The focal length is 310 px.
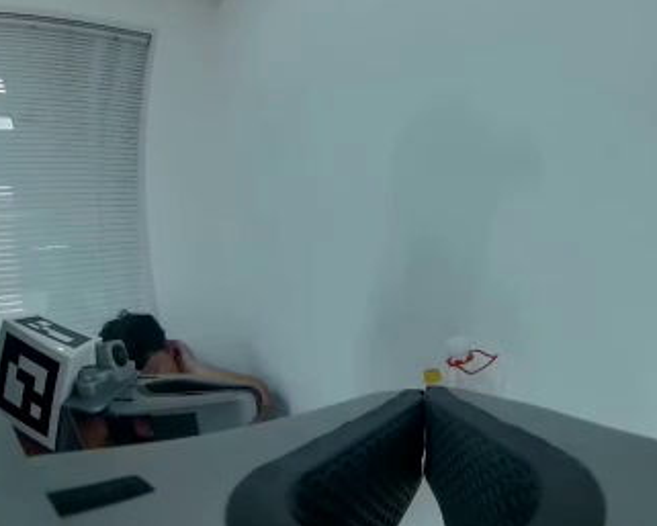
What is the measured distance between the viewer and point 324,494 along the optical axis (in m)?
0.07

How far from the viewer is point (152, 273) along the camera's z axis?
1287 millimetres

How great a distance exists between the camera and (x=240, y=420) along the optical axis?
0.23m

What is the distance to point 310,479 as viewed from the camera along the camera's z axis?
67 millimetres

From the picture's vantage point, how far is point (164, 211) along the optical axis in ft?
4.32

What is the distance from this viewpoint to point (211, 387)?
0.24m

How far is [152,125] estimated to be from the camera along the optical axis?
1.32 metres
